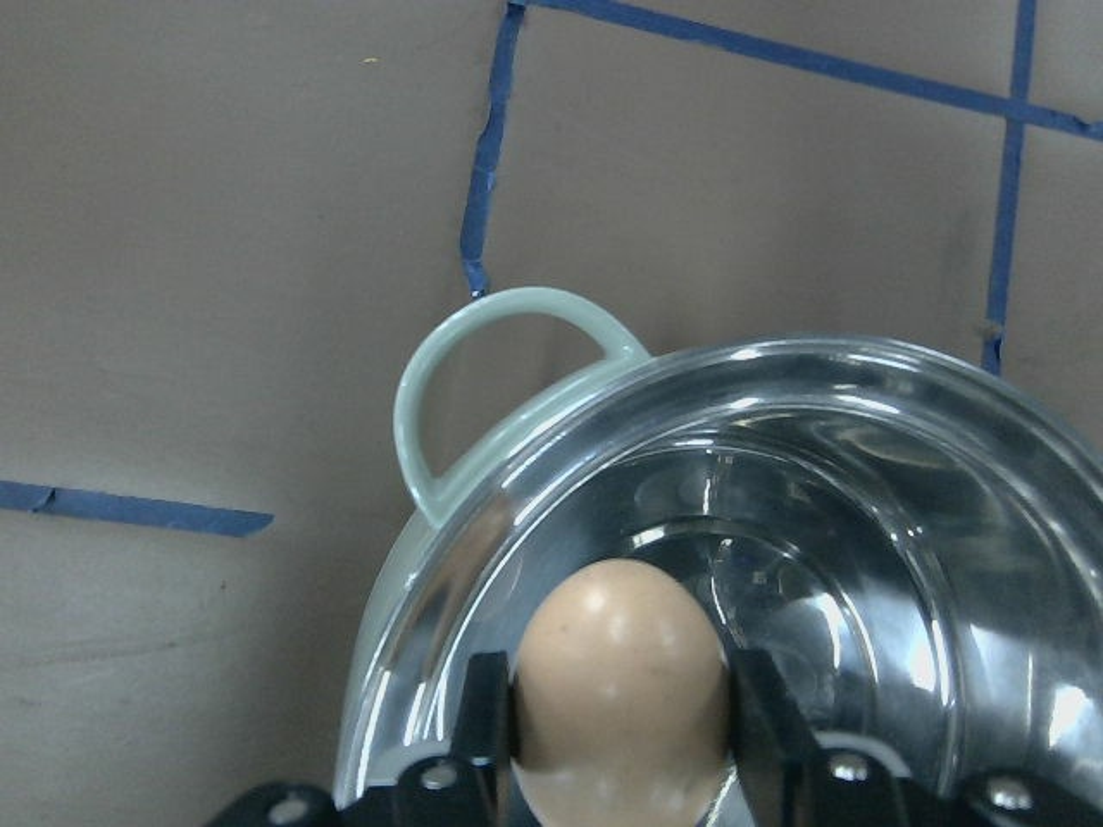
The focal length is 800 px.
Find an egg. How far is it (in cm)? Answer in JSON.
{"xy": [623, 672], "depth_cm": 14.4}
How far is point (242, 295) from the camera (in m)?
0.307
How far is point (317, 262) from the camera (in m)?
0.313
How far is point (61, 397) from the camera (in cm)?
29.3
